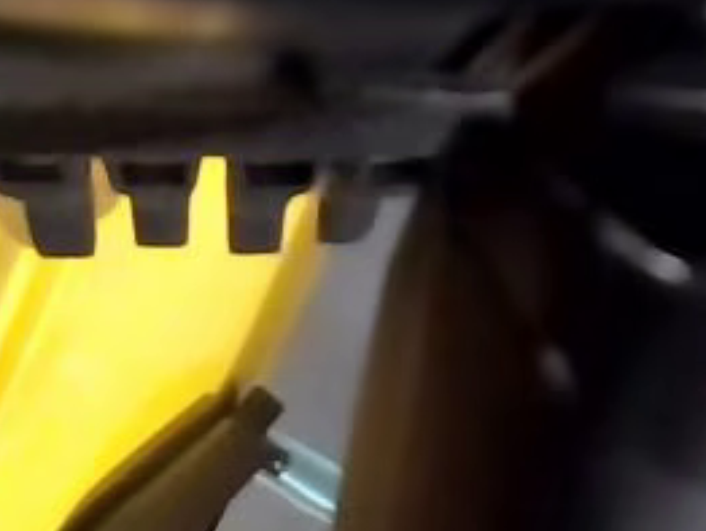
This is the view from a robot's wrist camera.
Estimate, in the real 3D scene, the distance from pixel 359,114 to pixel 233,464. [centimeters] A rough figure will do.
34 cm
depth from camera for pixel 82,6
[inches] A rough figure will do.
2 in
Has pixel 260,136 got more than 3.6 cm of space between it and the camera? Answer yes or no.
yes
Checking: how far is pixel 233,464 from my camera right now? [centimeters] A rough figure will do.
38 cm
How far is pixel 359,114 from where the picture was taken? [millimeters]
65 mm
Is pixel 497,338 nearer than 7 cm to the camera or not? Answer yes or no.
yes
